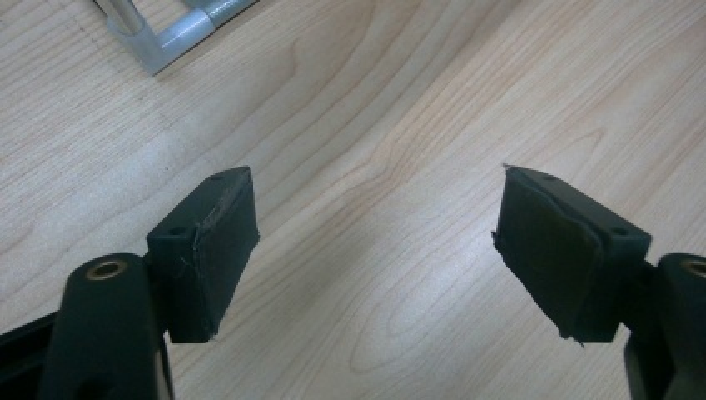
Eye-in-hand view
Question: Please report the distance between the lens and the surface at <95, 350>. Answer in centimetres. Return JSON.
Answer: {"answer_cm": 5.2}

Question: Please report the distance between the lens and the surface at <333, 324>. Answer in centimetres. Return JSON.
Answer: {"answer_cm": 15.3}

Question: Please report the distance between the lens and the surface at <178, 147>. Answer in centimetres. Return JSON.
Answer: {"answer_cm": 15.6}

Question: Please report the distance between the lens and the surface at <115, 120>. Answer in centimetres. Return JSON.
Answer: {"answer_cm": 15.4}

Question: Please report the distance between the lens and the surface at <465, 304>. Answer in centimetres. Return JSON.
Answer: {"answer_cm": 16.3}

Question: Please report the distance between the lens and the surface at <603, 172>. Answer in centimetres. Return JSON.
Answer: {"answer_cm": 18.5}

